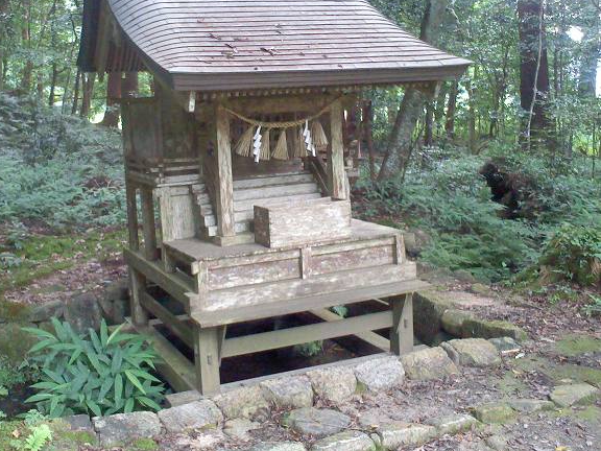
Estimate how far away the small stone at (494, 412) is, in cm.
525.0
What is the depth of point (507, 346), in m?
6.529
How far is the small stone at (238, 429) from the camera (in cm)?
524.2
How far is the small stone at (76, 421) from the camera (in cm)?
504.5
